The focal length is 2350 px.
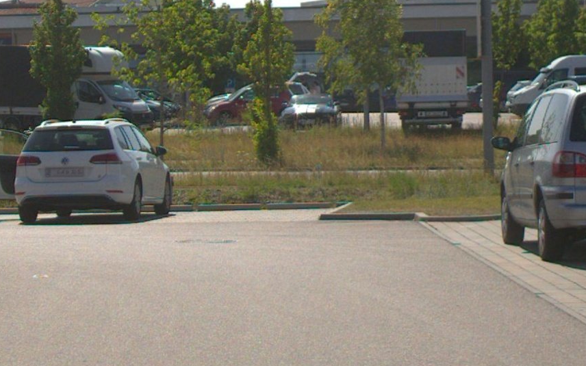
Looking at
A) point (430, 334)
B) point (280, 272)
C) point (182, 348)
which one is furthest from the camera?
point (280, 272)

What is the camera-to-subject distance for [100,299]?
58.5ft

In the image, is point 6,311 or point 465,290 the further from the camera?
point 465,290

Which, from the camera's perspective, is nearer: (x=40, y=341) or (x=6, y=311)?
(x=40, y=341)

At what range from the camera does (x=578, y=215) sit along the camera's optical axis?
22.7m

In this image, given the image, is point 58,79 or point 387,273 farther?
point 58,79

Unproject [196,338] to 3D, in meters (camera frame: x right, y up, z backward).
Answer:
(-0.62, -0.98, -14.98)

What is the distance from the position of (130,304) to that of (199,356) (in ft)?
11.7

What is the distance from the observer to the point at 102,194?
32.9 meters

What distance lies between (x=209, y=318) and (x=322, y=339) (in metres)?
1.42

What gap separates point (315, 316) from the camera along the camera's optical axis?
16653mm

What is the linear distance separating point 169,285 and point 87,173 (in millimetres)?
13921

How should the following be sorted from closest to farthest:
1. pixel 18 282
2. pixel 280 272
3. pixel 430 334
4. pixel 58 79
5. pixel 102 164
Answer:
pixel 430 334 → pixel 18 282 → pixel 280 272 → pixel 102 164 → pixel 58 79

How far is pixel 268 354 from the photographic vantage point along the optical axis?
14.1 metres

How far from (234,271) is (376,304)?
335cm

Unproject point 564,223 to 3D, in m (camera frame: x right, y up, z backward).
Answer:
(2.67, -0.40, -23.21)

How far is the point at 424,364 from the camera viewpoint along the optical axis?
13641 millimetres

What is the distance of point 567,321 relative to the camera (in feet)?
54.9

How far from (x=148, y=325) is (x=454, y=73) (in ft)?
202

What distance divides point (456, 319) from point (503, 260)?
679 cm

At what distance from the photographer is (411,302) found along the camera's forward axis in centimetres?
1796

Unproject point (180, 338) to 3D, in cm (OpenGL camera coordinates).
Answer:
(-72, -98, -1492)

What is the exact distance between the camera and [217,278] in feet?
66.0
